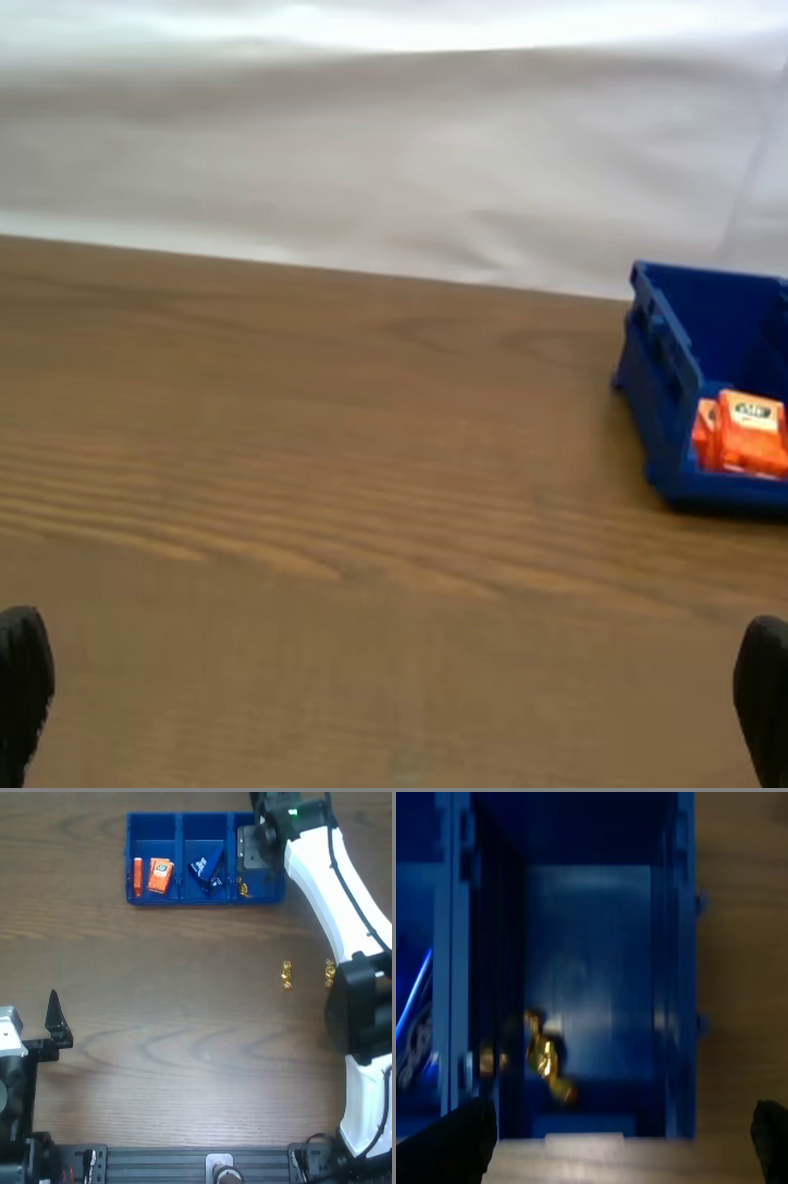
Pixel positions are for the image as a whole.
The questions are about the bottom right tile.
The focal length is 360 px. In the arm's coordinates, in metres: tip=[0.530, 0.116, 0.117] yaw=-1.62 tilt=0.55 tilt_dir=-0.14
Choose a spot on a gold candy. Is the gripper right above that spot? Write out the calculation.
Gold candy: pixel (545, 1060)
Going straight down, the gripper lands at: (618, 1049)
Offset right in the image: about -0.044 m
Offset up in the image: about -0.007 m
Image right, in the arm's axes = (cos(yaw), sin(yaw)) = (cos(-1.62), sin(-1.62)) = (-0.049, -0.999)
Image up, in the arm's axes = (-sin(yaw), cos(yaw)) = (0.999, -0.049)
Move = offset right * image right + offset up * image up = -0.044 * (-0.049, -0.999) + (-0.007) * (0.999, -0.049) = (-0.005, 0.044) m
New position = tip + move = (0.530, 0.116) + (-0.005, 0.044) = (0.525, 0.160) m
Length of the move = sqrt((-0.005)^2 + 0.044^2) = 0.044 m
Lined up (within 0.02 m)? 0.044 >= 0.02, so no
